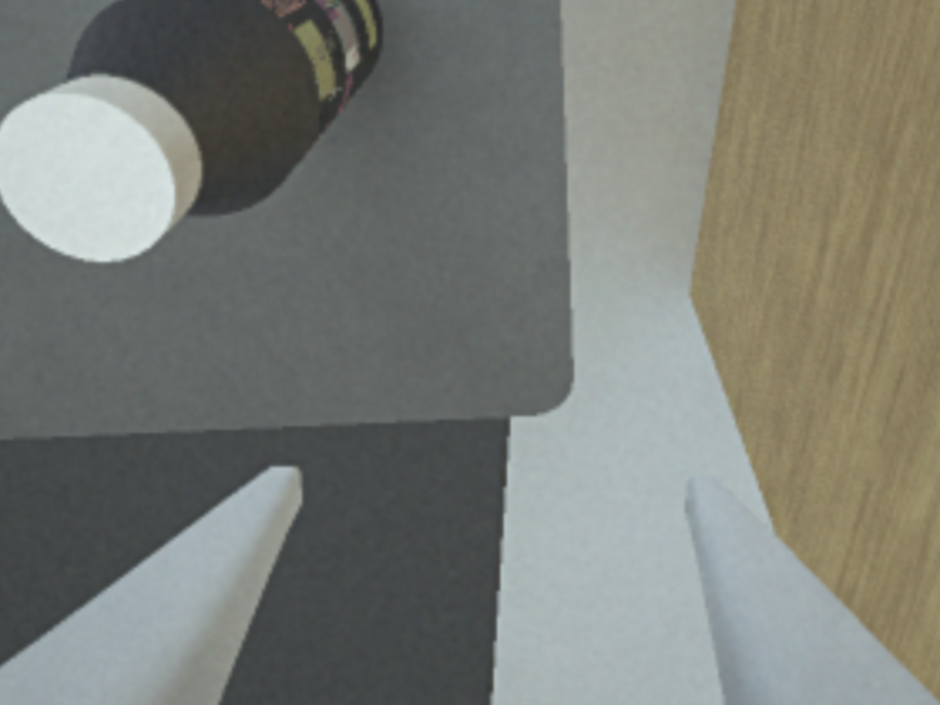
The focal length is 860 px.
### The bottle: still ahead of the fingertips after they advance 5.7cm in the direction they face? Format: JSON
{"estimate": false}

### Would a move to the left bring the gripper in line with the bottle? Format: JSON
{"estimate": true}

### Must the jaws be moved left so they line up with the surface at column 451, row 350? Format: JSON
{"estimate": true}

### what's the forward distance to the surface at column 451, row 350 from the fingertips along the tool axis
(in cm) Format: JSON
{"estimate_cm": 17.2}

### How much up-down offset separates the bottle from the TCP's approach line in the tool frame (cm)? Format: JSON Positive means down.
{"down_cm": -6.8}

